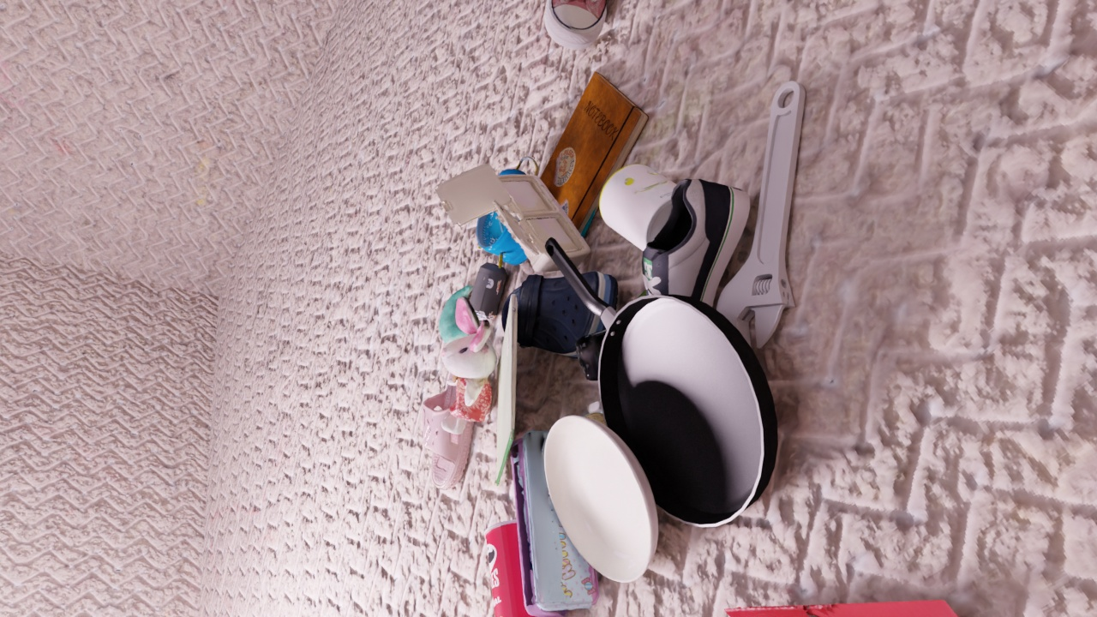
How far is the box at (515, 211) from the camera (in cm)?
98.1
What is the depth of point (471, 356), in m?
1.10
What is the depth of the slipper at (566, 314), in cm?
102.3
